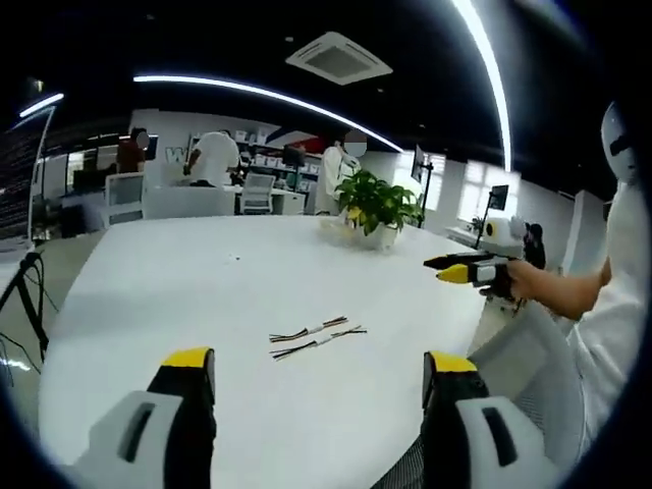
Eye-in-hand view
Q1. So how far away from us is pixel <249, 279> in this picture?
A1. 48.8 cm

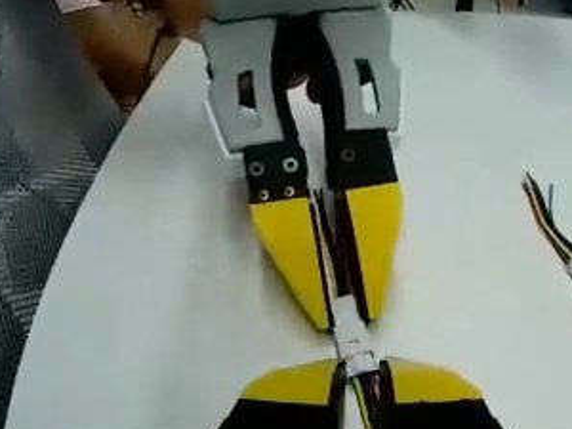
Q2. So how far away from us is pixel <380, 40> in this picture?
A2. 15.2 cm

